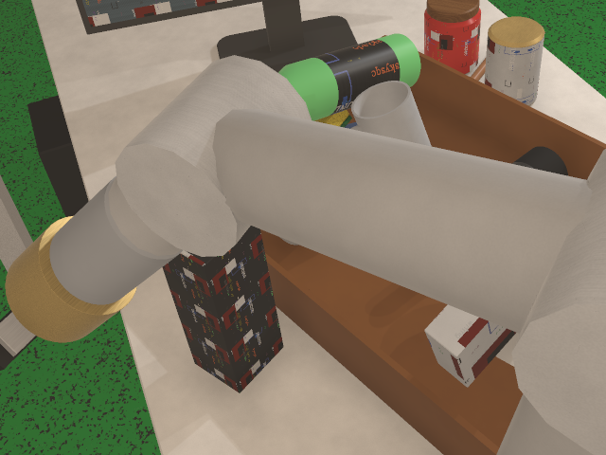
(1) I'd like the distance from the camera to the jar @ (453, 32). Give it in mm. No need to be exact.
Solution: Its depth is about 1124 millimetres.
(2) How far does the box @ (227, 309) lie from the point of view of this shot? Give it in mm. No need to be exact.
Solution: I'd say 743 millimetres.
(3) Which is nearer to the camera, would you say: the monitor @ (248, 44) or the point at (510, 40)?
Solution: The point at (510, 40), by the look of it.
(4) Estimate the distance between the camera and the point at (472, 270). Give it in mm. No need to be exact.
Solution: Roughly 281 millimetres.
(5) Check if the point at (59, 440) is closer to camera than the can @ (514, 58). Reply YES or NO.
Solution: NO
(6) Which would the camera see as farther away: the point at (474, 368) or the point at (225, 24)?
Solution: The more distant is the point at (225, 24).
(7) Judging from the image, how far is the box @ (227, 309) from the jar @ (453, 32)? Give it in mm. No need to be exact.
Solution: They're about 592 millimetres apart.
